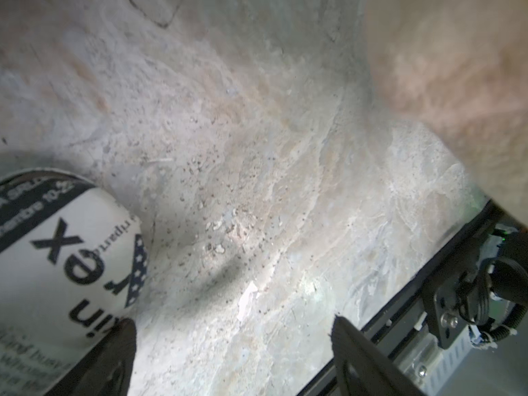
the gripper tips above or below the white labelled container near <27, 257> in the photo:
below
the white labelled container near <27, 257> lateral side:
left
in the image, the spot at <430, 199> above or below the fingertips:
above
